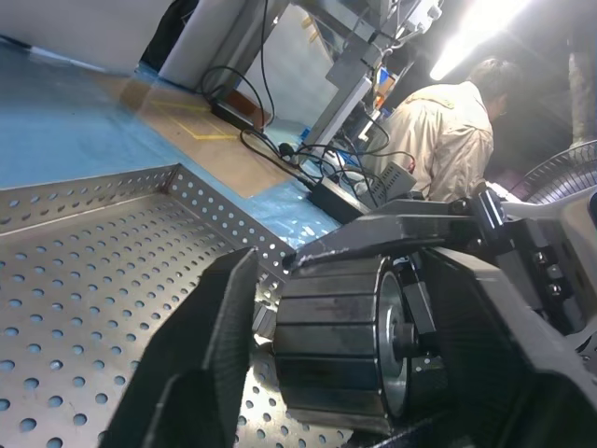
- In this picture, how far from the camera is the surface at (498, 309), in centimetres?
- 7 centimeters
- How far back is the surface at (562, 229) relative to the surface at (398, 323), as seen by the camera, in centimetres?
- 3 centimeters
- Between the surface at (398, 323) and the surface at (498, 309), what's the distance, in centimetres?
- 4 centimeters
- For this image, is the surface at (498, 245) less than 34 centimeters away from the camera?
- yes
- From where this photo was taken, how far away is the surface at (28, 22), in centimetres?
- 48 centimeters
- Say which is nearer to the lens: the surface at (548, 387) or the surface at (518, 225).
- the surface at (548, 387)
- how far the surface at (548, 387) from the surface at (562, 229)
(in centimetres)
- 10 centimeters
